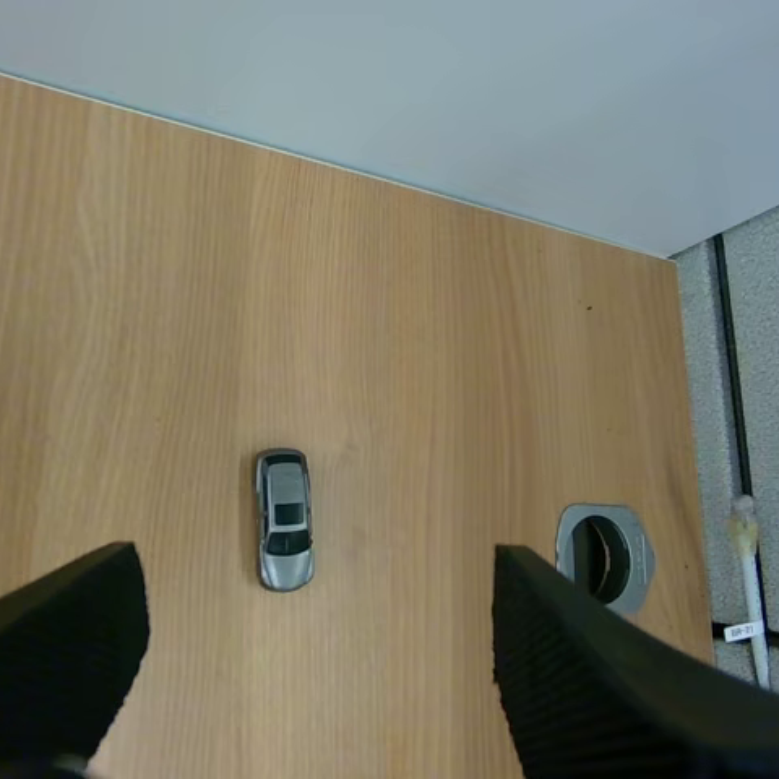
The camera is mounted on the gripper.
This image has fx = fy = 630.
By my estimate, the small silver car is 30.0 cm from the camera.
The width across the small silver car works out to 2.4 cm.
Judging from the image, the small silver car is about 6.6 cm long.
